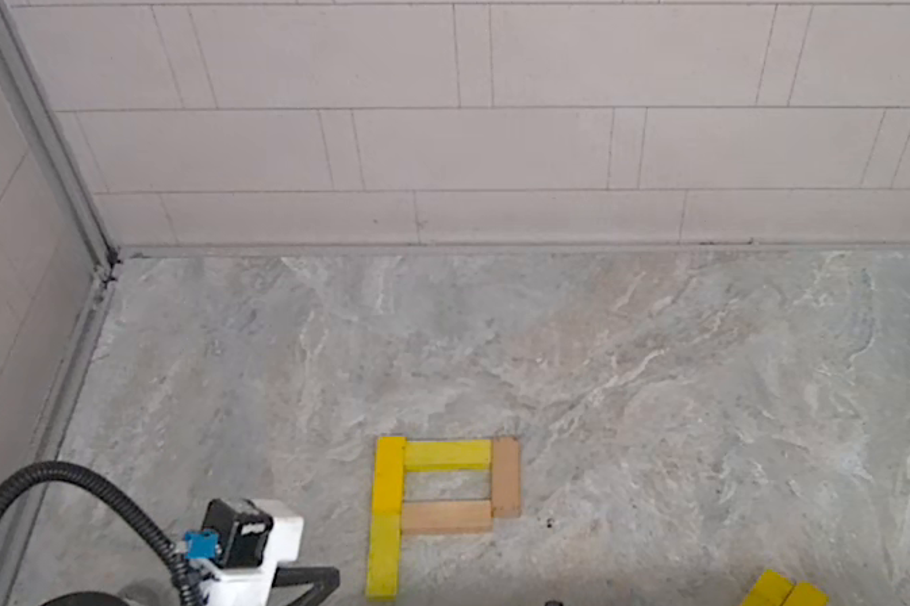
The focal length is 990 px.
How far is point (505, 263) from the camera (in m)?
1.220
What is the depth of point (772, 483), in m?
1.021
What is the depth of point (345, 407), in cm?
108.0
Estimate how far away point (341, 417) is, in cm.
107.6
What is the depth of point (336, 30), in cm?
103.1
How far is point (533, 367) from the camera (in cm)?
111.7
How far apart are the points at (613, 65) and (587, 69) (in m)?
0.028
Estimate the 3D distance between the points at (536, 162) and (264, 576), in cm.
71.8
